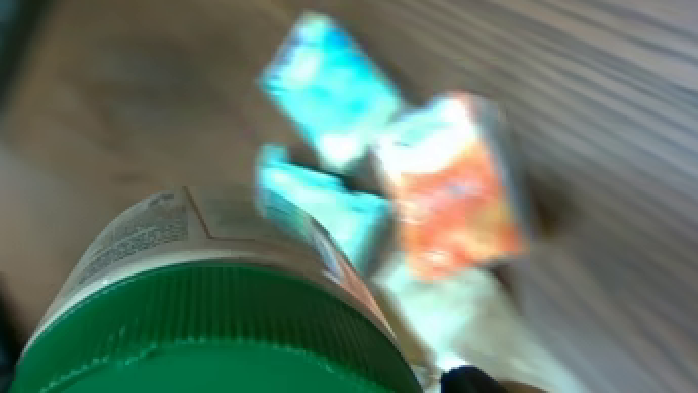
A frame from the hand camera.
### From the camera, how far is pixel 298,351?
Around 7.4cm

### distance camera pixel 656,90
Around 29.2cm

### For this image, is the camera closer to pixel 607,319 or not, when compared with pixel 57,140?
Yes

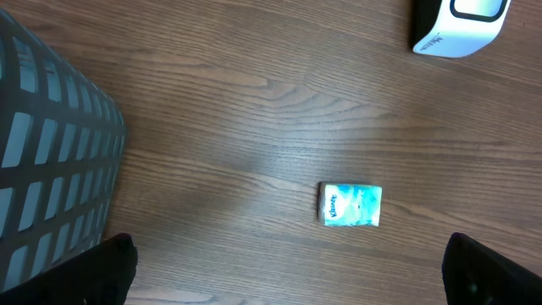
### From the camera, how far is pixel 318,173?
Around 36.8cm

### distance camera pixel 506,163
Around 41.0cm

